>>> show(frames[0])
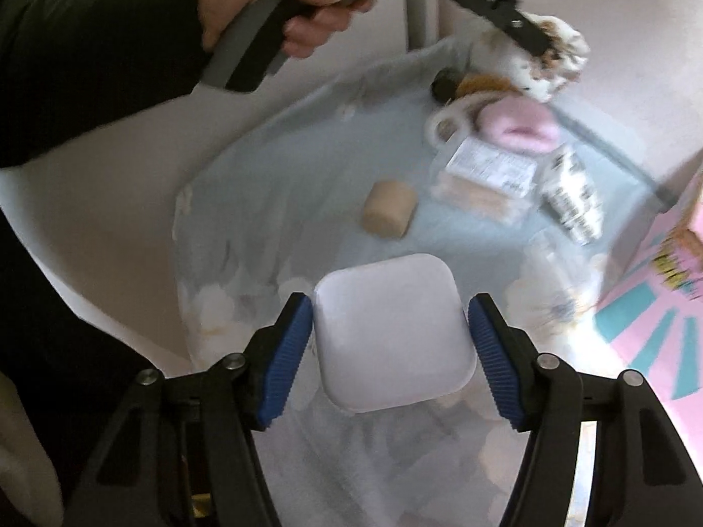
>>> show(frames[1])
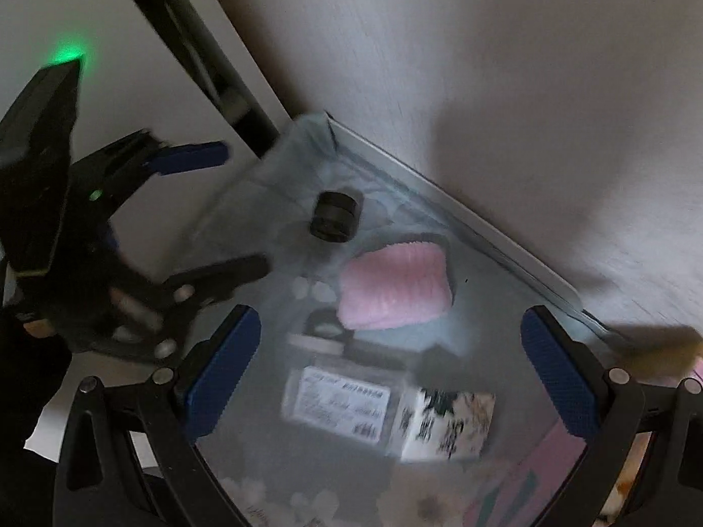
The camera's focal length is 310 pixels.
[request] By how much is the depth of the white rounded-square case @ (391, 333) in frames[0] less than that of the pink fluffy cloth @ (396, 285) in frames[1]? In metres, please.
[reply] 0.064 m
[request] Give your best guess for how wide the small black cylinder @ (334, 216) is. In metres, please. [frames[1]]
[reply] 0.034 m
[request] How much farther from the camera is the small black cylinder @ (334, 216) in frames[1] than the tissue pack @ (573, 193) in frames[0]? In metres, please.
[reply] 0.045 m
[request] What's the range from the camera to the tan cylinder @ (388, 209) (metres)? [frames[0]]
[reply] 0.191 m
